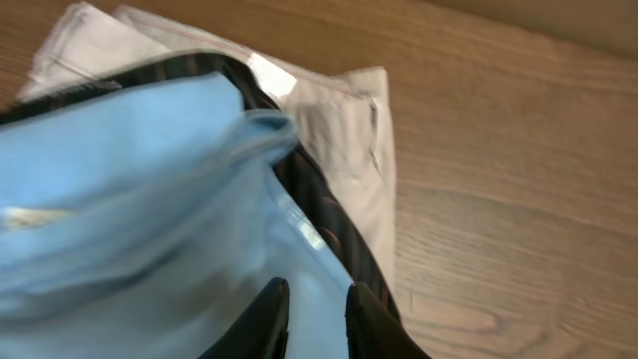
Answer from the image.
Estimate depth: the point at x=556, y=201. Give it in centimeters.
Roughly 26.4 cm.
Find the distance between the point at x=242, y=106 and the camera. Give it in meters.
0.185 m.
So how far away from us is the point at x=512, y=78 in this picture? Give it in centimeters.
Roughly 28.8 cm.
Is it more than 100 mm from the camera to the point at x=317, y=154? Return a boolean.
True
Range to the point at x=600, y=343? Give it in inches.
The depth is 9.5 in.
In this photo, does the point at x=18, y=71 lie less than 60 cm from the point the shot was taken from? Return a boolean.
True
